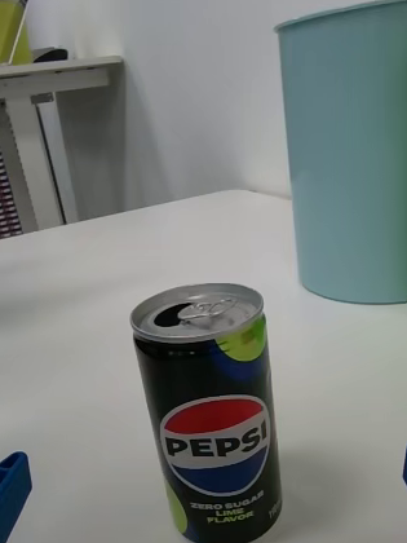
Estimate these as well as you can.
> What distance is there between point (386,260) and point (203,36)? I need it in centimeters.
roughly 78 cm
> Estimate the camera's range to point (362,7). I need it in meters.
About 0.35 m.
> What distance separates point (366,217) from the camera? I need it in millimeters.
About 395 mm.
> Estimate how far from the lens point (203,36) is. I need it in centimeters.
Around 103 cm.
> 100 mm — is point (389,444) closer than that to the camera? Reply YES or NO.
NO
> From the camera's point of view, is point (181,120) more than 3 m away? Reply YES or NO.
NO
